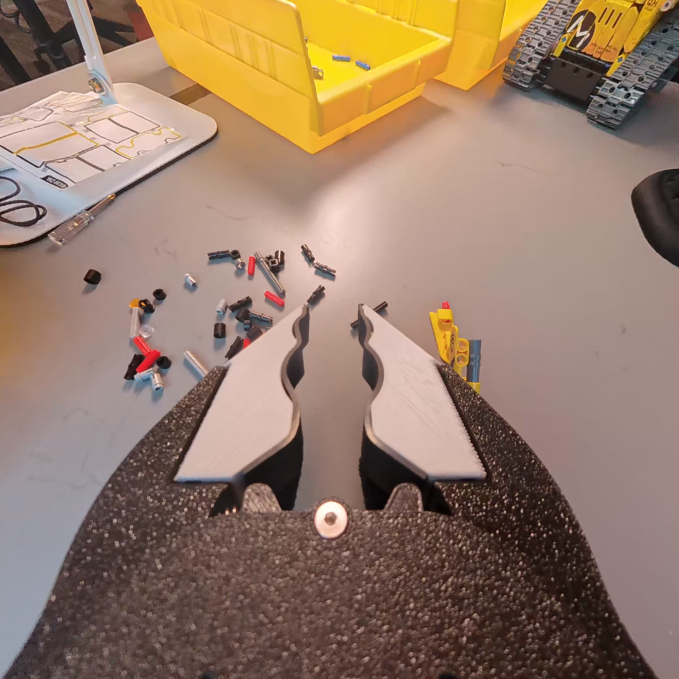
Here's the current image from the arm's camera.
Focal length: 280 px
[INFO] the spot at pixel column 527, row 377 camera depth: 18.2 cm
[INFO] distance between the spot at pixel column 129, row 68 and the spot at pixel column 336, row 77: 25.9 cm
[INFO] 3D distance between the spot at pixel column 120, row 87 and the spot at pixel column 527, row 377: 50.8 cm
